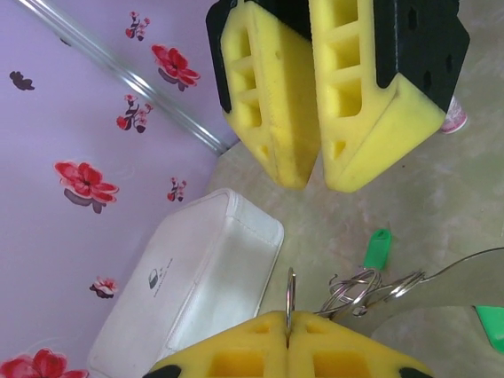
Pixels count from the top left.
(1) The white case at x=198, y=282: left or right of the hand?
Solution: I'd say left.
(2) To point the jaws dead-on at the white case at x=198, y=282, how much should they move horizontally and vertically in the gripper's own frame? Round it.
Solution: It's 10 cm left and 19 cm down in the gripper's frame.
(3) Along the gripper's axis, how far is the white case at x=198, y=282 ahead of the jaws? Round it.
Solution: Roughly 21 cm ahead of the tips.
